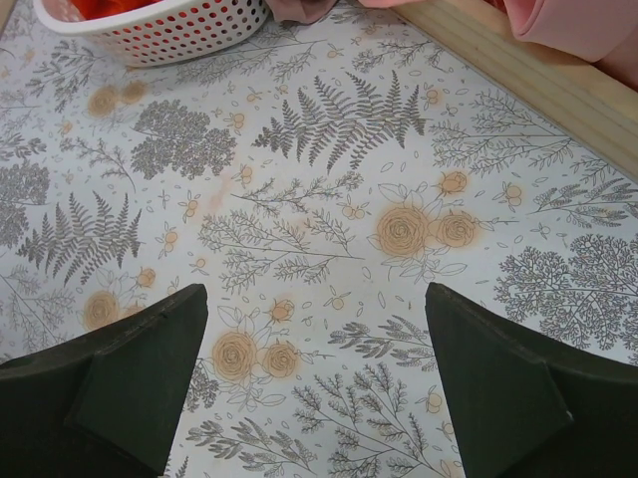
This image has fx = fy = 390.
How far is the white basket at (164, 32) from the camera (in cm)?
35.2
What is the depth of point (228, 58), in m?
0.405
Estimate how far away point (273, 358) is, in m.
0.315
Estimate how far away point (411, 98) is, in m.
0.340
